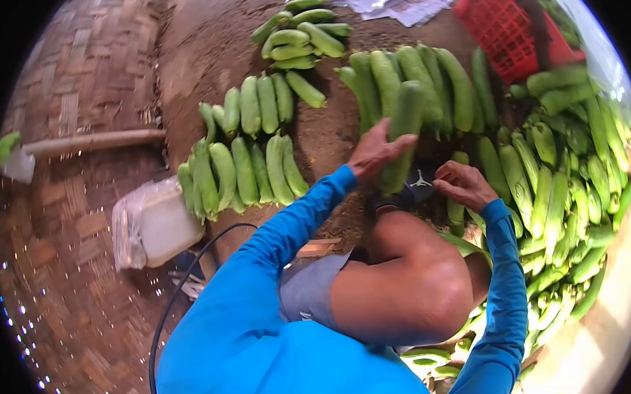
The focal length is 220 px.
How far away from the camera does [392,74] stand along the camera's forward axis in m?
0.438

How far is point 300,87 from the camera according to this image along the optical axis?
0.613 meters

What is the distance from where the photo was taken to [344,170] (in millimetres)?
366

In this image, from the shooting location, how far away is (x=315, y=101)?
60.7 cm

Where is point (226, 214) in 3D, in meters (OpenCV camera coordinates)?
(-0.389, 0.070, 0.884)

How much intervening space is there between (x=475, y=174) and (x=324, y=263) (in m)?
0.319

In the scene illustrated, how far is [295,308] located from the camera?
327mm

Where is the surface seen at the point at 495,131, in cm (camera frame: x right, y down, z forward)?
(51.6, -20.3, 44.5)

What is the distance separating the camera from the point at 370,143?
37.1 centimetres

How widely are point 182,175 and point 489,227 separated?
0.941m

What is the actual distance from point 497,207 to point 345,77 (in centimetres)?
50.6

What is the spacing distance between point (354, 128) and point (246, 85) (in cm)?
36.2

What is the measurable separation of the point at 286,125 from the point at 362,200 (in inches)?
13.37

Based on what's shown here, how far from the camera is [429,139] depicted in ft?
1.788

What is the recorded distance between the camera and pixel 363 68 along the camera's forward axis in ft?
1.587

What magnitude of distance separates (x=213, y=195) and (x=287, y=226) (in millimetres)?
362

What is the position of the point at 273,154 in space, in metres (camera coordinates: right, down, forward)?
(-0.126, -0.126, 0.631)

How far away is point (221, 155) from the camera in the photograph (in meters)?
0.606
